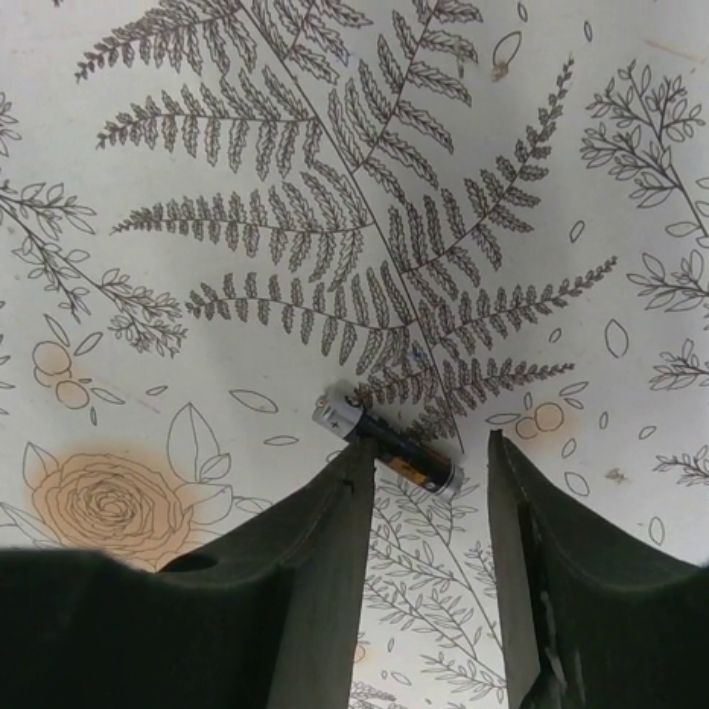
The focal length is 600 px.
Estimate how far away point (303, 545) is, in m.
0.081
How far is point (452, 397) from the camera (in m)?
0.153
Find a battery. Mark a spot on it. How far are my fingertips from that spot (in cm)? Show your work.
Where the fingertips would meet: pixel (430, 448), depth ≈ 14.9 cm
Battery: pixel (338, 411), depth ≈ 15.4 cm
Ahead = object depth - fingertip depth = 15.4 - 14.9 = 0.5 cm
Right of the fingertips ≈ -2.4 cm
Down from the fingertips ≈ -0.9 cm
Total distance = √(ahead² + right² + down²) = √(0.5² + (-2.4)² + (-0.9)²) = 2.6 cm
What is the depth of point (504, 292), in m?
0.140
